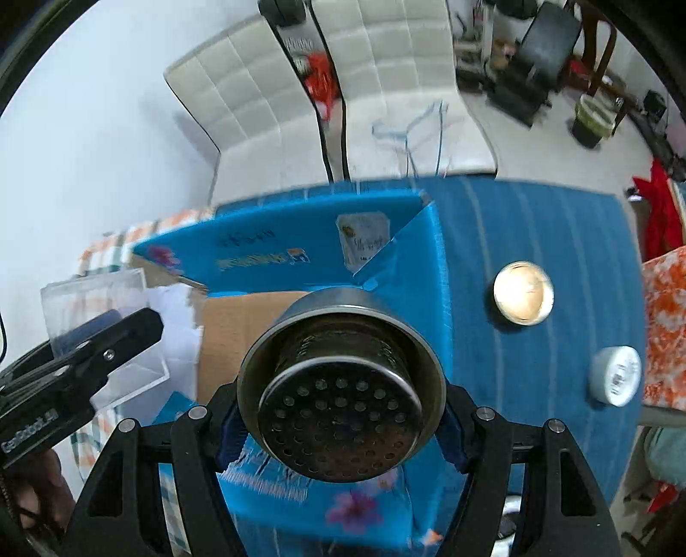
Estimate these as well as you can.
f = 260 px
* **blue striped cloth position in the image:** column 536, row 223
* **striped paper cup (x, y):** striped paper cup not found
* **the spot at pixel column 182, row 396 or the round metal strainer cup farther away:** the spot at pixel column 182, row 396
